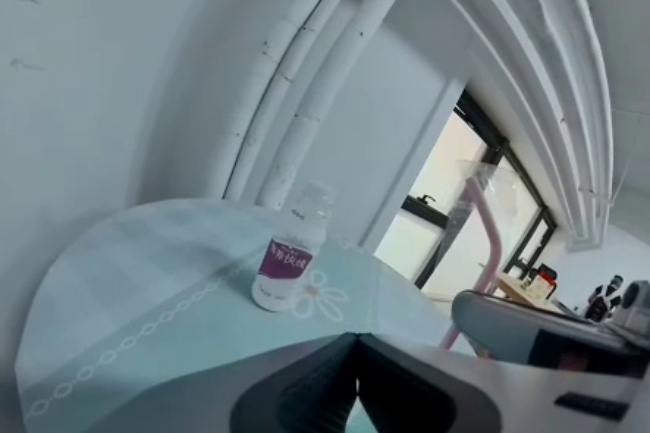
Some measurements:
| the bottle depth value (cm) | 27 |
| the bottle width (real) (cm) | 6 |
